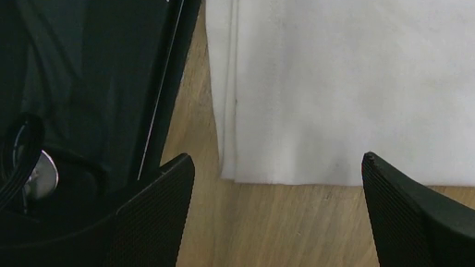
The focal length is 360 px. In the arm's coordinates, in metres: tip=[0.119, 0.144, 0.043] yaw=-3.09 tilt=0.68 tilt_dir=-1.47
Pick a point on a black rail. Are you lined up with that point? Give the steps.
Black rail: pixel (93, 29)
Spot straight below the gripper: (280, 140)
Gap right in the image ≈ -0.090 m
Gap up in the image ≈ 0.056 m
Image right, in the arm's axes = (cos(yaw), sin(yaw)) = (cos(-3.09), sin(-3.09)) = (-0.999, -0.052)
Image up, in the arm's axes = (-sin(yaw), cos(yaw)) = (0.052, -0.999)
Move = gap right · image right + gap up · image up = -0.090 · (-0.999, -0.052) + 0.056 · (0.052, -0.999) = (0.093, -0.051) m
Target = tip + move = (0.119, 0.144) + (0.093, -0.051) = (0.212, 0.093) m
Distance to move = √(0.093² + (-0.051)²) = 0.106 m
Lined up (within 0.02 m)? 0.106 ≥ 0.02, so no
